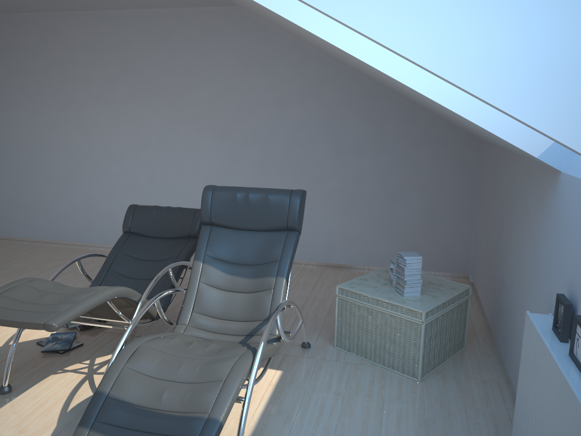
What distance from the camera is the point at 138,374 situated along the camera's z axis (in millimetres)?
2493

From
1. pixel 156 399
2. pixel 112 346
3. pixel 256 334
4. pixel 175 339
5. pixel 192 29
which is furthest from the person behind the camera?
pixel 192 29

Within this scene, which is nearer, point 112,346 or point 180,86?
point 112,346

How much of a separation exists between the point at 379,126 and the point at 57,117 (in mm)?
4071

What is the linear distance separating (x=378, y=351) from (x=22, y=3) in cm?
540

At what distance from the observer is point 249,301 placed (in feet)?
10.8

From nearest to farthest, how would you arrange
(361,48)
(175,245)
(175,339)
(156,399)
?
(156,399) < (361,48) < (175,339) < (175,245)

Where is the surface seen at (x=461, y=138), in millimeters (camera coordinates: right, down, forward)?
(1824, -844, 5366)

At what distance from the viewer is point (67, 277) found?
17.8 ft

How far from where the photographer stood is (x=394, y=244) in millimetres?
5749

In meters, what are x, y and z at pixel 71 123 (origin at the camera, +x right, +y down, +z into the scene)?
(-2.79, -1.20, 6.39)

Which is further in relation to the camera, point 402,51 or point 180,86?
point 180,86

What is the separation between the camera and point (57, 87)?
20.8 feet

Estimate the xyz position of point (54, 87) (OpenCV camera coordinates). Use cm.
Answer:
(-298, -164, 635)

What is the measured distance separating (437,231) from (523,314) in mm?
2517

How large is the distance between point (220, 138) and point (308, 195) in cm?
125

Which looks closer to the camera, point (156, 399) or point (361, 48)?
point (156, 399)

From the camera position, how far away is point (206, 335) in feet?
10.5

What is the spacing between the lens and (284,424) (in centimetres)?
293

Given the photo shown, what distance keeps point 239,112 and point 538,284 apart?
396cm

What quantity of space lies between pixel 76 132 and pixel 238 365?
195 inches

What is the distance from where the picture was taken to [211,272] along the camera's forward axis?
3.41 m

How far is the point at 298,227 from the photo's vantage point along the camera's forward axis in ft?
11.3
